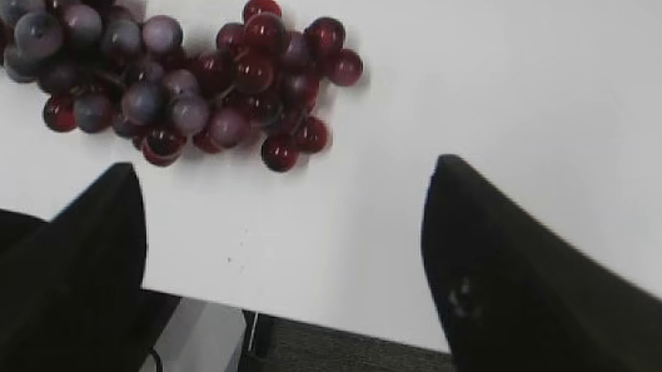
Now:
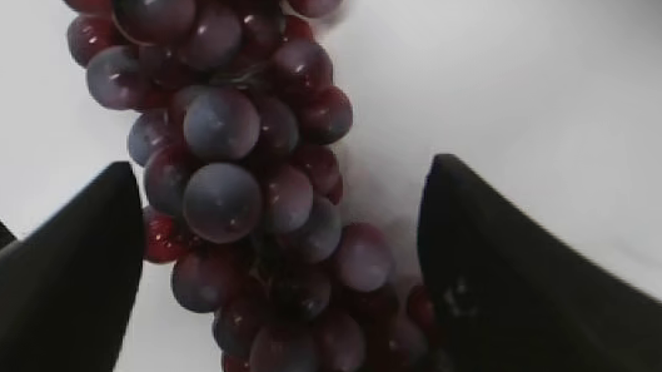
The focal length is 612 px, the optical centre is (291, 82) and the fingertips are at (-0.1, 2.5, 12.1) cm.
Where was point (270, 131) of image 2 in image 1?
[58, 3]
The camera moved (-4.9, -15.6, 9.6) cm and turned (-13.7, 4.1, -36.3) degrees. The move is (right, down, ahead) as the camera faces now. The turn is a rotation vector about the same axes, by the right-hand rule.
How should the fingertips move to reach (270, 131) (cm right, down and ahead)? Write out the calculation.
Match in image 1: (58, 3)
Lens distortion: small
With the camera's turn undone = (58, 3) rotated by (13.7, -4.1, 36.3) degrees = (138, -305)
Disparity in y = -305 - 131 = -436 px
Pixels from centre = -305 - 82 = -387 px
Depth = (focal length * move down - pixels from centre * move ahead) / disparity = (612 * (-15.6) - (-387) * 9.6) / (-436) = (-9547.2 - (-3715.2)) / (-436) = -5832 / (-436) = 13.4 cm
Right of the camera = (x - centre x) * depth / focal length = (270 - 291) * 13.4 / 612 = -0.5 cm
Down from the camera = (y - centre y) * depth / focal length = (131 - 82) * 13.4 / 612 = 1.1 cm
From the fingertips = (right, down, depth) - fingertips = (-0.5, 1.1, 13.4) - (-0.1, 2.5, 12.1) = (-0.4, -1.4, 1.3) cm
Between the fingers? no
